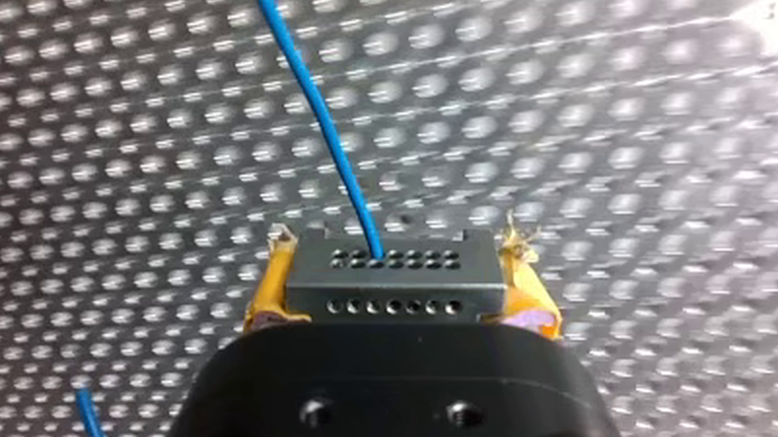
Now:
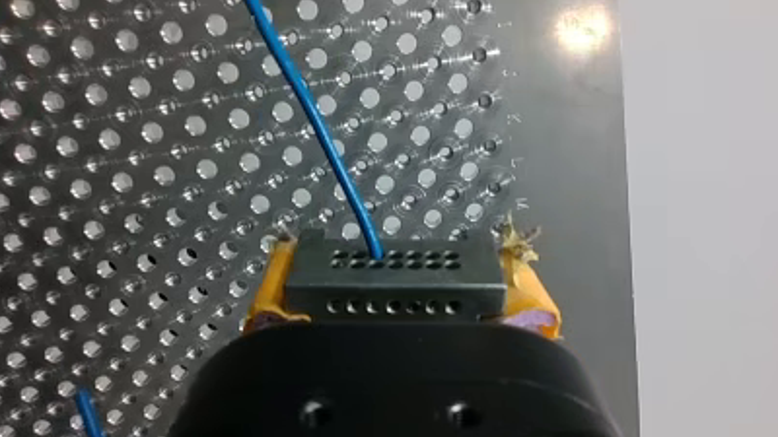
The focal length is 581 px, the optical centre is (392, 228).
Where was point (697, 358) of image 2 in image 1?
out of view
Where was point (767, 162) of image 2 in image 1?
out of view
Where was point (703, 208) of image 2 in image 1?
out of view
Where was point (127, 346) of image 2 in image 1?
hidden
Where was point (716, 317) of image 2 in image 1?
out of view
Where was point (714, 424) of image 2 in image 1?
out of view
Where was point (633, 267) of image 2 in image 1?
out of view
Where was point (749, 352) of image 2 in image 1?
out of view
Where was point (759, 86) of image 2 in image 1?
out of view
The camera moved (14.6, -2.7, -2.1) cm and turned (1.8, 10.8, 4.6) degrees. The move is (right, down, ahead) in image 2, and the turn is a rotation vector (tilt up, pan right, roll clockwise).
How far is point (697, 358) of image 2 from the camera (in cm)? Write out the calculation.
In image 1: out of view, so can't triangulate
Depth by eye: about 31.4 cm
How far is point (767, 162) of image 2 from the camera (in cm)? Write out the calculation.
In image 1: out of view, so can't triangulate
Depth by eye: about 28.5 cm
